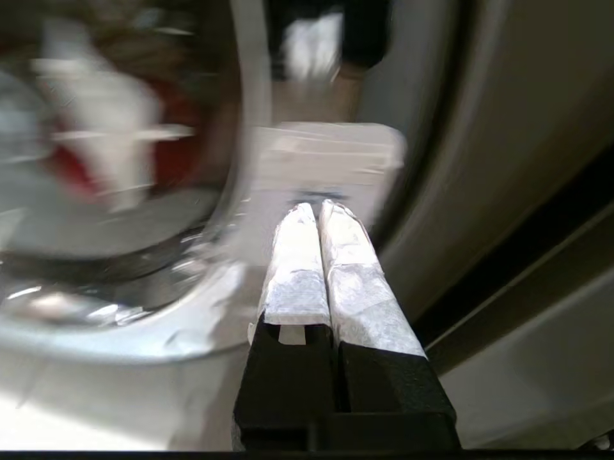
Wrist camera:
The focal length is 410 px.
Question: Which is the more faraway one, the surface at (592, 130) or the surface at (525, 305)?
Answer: the surface at (525, 305)

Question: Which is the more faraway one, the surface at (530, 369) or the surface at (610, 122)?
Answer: the surface at (530, 369)

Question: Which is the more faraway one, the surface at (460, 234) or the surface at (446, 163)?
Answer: the surface at (460, 234)

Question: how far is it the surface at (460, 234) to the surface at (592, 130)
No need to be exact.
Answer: around 7 cm

